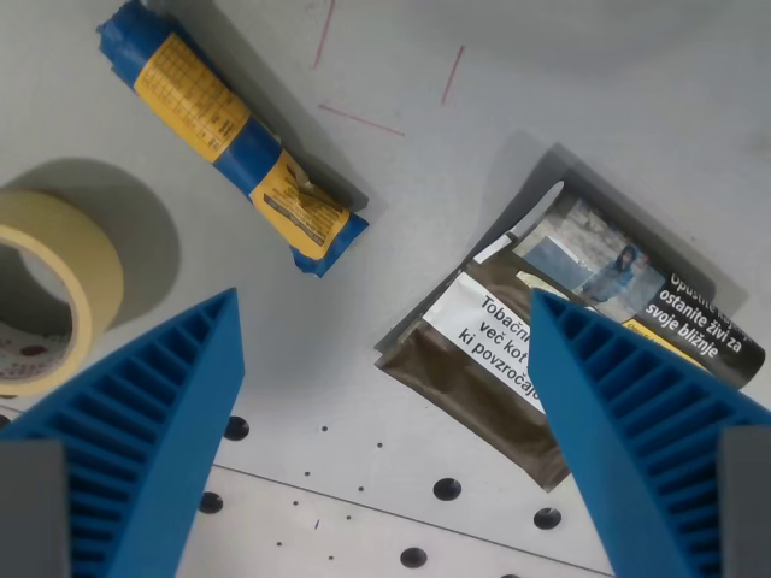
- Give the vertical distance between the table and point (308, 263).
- about 2.7 cm
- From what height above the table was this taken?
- about 37.0 cm
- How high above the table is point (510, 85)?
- about 0.0 cm
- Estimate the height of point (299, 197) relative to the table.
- about 3.0 cm
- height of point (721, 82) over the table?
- about 0.0 cm
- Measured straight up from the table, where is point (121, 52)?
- about 3.2 cm
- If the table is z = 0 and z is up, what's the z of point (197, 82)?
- about 3.0 cm
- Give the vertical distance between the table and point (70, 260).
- about 4.2 cm
